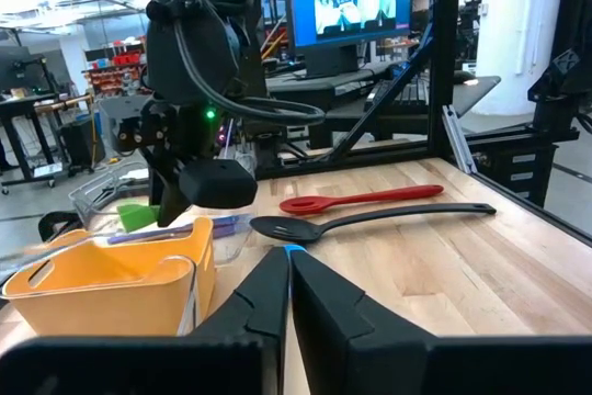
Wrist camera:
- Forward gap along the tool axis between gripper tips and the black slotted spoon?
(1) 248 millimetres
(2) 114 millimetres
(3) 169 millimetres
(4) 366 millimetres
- (4)
